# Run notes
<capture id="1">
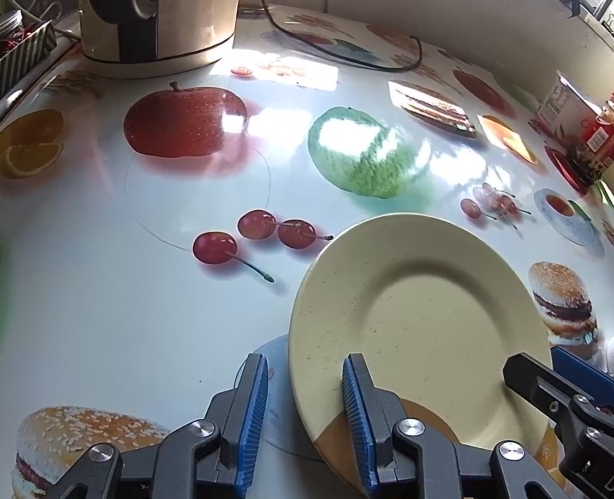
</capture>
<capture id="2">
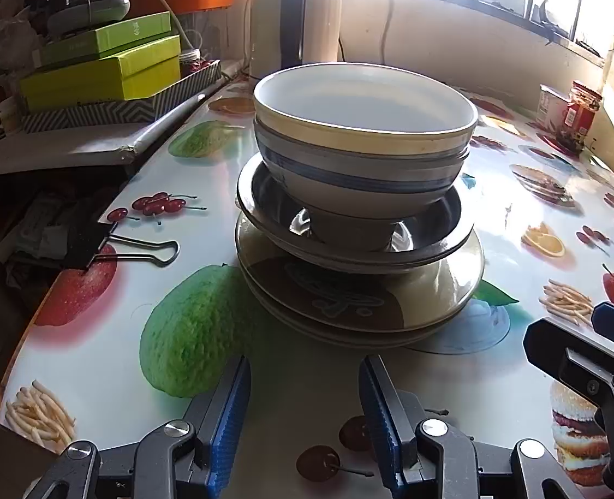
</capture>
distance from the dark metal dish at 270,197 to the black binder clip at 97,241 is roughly 15 centimeters
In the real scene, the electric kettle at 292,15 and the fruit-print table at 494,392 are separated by 43 centimeters, point to point.
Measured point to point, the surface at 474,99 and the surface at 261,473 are 72 centimeters apart.
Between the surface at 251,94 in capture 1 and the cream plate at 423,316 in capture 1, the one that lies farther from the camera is the surface at 251,94 in capture 1.
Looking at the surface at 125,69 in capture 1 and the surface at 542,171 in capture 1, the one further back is the surface at 542,171 in capture 1.
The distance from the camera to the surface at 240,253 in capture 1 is 16 centimeters.
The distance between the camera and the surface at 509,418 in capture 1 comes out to 13 centimeters.
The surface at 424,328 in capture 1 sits 15 centimeters from the camera.
